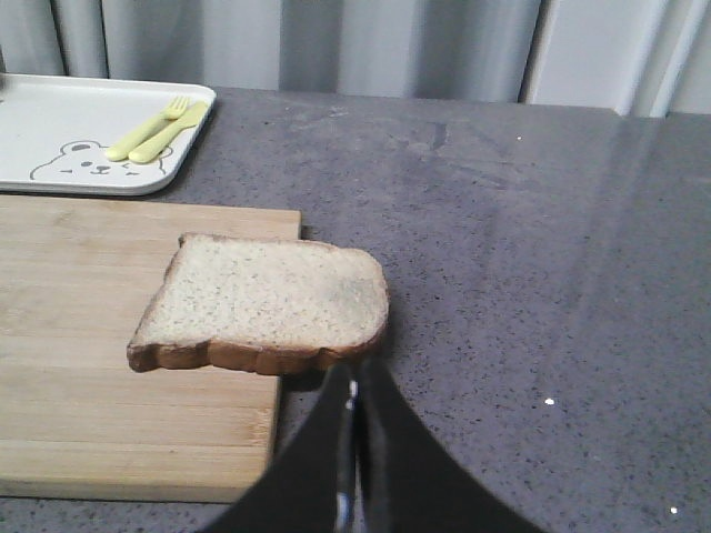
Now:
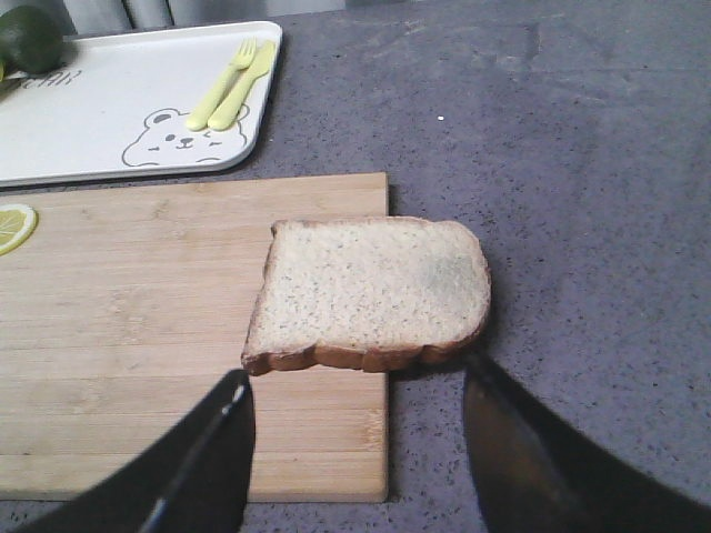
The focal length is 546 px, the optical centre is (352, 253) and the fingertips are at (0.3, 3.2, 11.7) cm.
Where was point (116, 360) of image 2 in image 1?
out of view
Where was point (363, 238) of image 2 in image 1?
[272, 254]
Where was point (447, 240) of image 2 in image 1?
[352, 264]
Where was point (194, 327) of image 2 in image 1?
[80, 323]
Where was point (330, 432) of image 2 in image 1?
[214, 427]
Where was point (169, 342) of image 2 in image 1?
[48, 335]
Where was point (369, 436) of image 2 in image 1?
[255, 433]
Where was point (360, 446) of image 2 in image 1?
[244, 442]
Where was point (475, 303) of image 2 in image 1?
[374, 317]
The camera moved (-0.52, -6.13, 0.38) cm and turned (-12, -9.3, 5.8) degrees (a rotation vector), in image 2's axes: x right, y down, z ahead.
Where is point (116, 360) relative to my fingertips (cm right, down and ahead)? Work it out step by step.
Match in image 1: out of view, so can't triangulate
Depth by eye ≈ 32.7 cm
Right of the camera ≈ -14.0 cm
Down from the camera ≈ 6.3 cm
From the fingertips = (right, down, depth) - fingertips = (-14.0, 6.3, 32.7) - (0.3, 3.2, 11.7) = (-14.3, 3.1, 21.0) cm
Would closing now pinch that exact spot? no
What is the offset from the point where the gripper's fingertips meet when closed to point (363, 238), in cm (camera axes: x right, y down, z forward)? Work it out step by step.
Match in image 1: (272, 254)
Lens distortion: small
Without the rotation = (272, 254) rotated by (12, 9.3, -5.8) degrees = (355, 142)
Parallax in y = 142 - 238 = -96 px
Pixels from centre = 142 - 253 = -111 px
Depth = (focal length · move down - pixels from centre · move ahead) / parallax = (546 · (-6.13) - (-111) · 0.38) / (-96) = (-3346.98 - (-42.18)) / (-96) = -3304.8 / (-96) = 34.4 cm
Right of the camera = (x - centre x) · depth / focal length = (363 - 352) · 34.4 / 546 = 0.7 cm
Down from the camera = (y - centre y) · depth / focal length = (238 - 253) · 34.4 / 546 = -0.9 cm
From the fingertips = (right, down, depth) - fingertips = (0.7, -0.9, 34.4) - (0.3, 3.2, 11.7) = (0.4, -4.1, 22.7) cm
Would closing now pinch that exact spot? no
